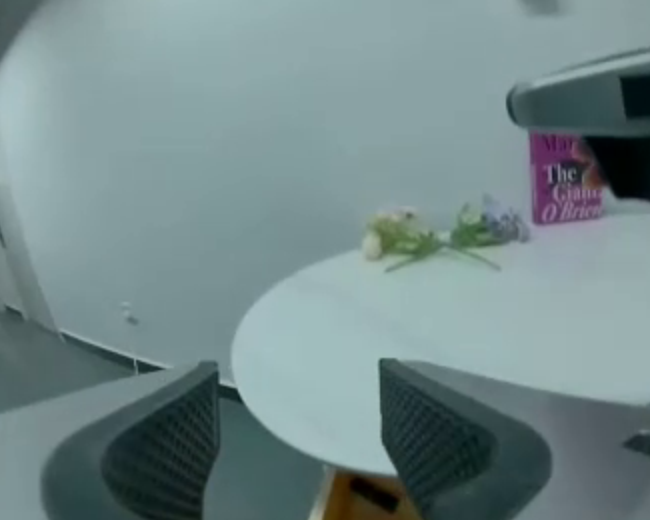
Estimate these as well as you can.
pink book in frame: yes
